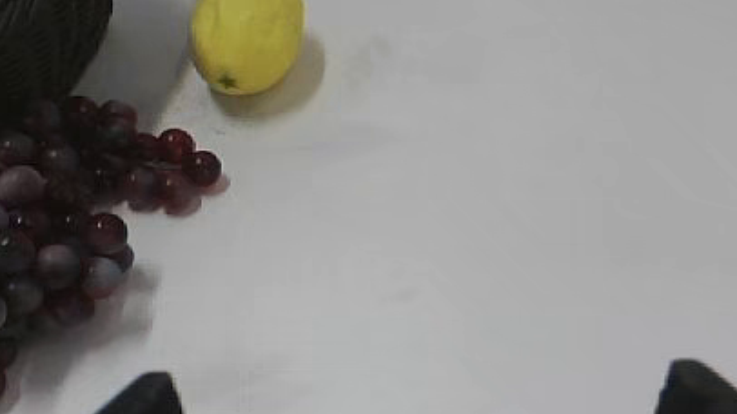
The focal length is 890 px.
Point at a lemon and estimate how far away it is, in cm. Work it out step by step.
Pixel: (249, 24)
Edges: (191, 27), (305, 27)
Span in the image = 305 − 191 = 114 px
Physical span ≈ 6.0 cm
Depth = focal length × physical span / span in the image = 890 × 6.0 / 114 = 46.8 cm
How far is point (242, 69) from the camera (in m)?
0.471
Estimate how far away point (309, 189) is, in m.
0.463
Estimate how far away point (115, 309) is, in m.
0.417
